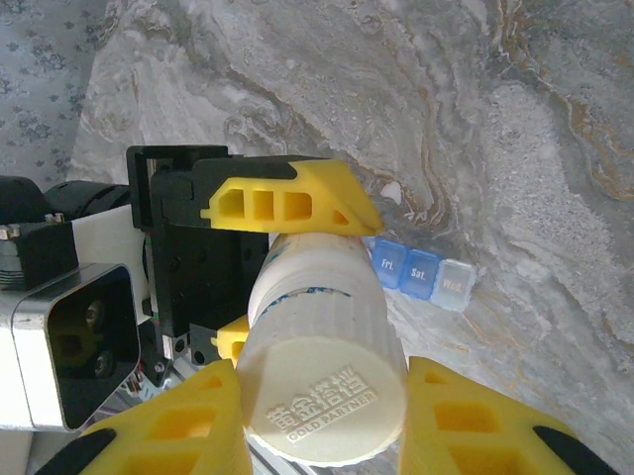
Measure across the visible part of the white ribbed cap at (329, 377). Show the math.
Real span ≈ 3.6 cm
Endpoints: (239, 377), (405, 377)
Apparent span = 405 − 239 = 166 px
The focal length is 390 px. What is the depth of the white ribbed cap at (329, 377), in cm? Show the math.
Depth = focal length × real span / apparent span = 390 × 3.6 / 166 = 8.5 cm
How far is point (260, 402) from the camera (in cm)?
8.4
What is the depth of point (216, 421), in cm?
6.8
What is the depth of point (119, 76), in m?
0.558
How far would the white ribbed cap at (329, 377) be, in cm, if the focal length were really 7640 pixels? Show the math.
Depth = focal length × real span / apparent span = 7640 × 3.6 / 166 = 165.7 cm
